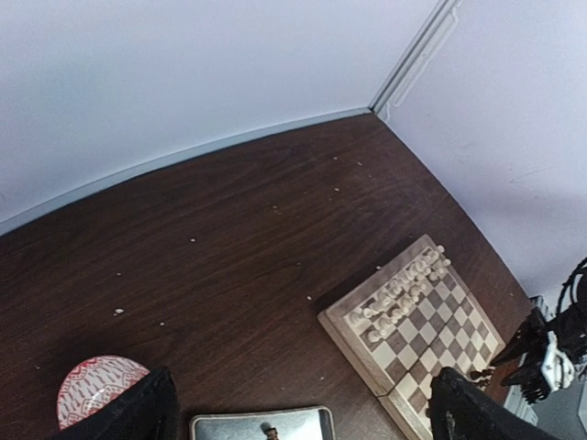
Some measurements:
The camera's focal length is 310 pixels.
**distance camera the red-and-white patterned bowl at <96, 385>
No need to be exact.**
Its depth is about 25 cm.

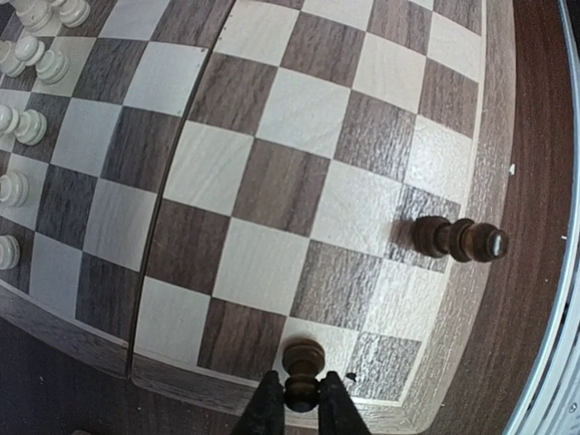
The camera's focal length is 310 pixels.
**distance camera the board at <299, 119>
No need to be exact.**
Its depth is about 11 cm.

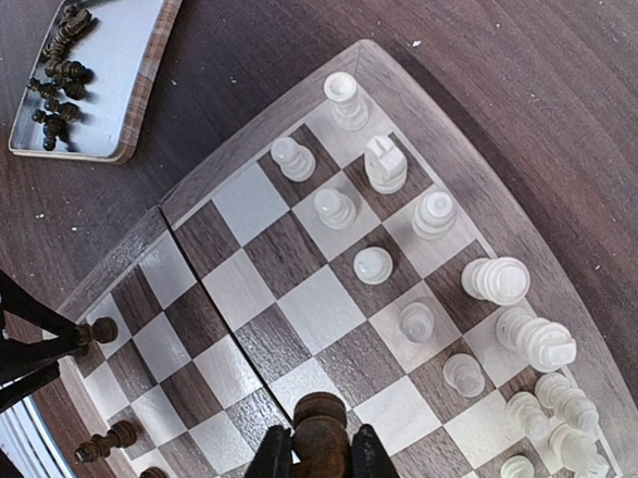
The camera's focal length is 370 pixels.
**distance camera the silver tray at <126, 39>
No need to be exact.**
Its depth is about 24 cm.

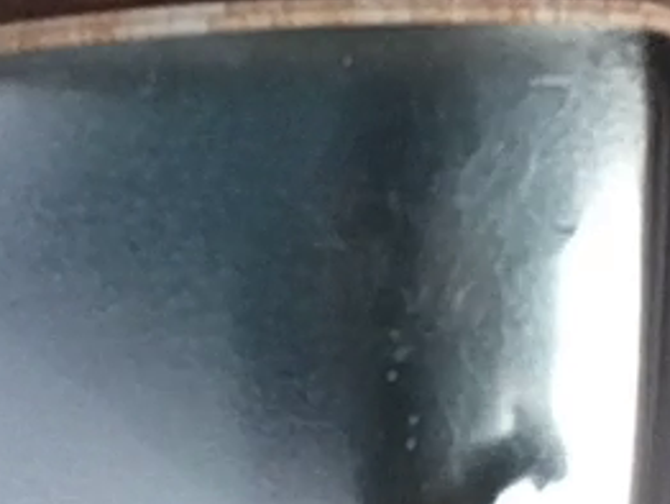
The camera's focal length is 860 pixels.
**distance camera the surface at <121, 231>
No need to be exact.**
Its depth is about 12 cm.

